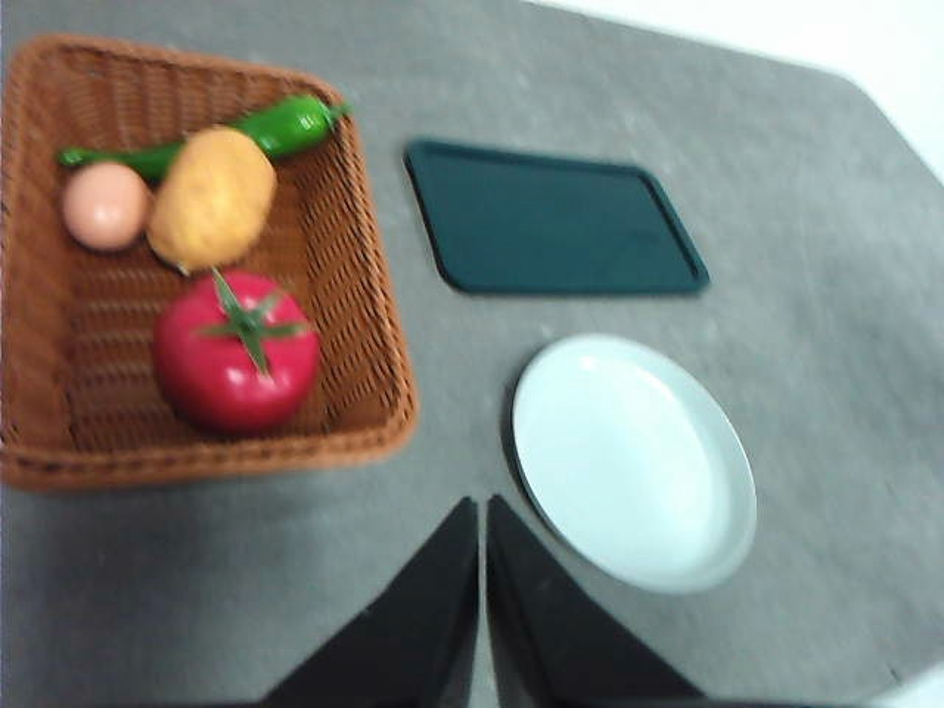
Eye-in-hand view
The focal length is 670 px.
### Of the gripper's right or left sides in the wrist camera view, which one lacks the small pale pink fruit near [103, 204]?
right

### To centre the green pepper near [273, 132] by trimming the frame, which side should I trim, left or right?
right

